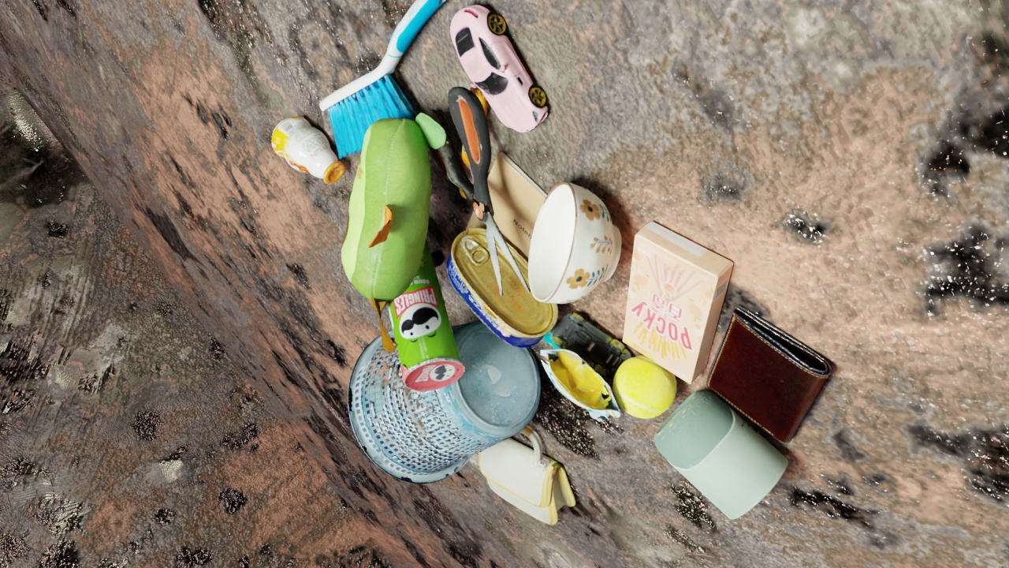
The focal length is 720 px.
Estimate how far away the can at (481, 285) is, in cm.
81.9
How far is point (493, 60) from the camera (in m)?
0.632
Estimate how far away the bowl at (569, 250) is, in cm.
67.8
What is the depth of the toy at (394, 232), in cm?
77.4
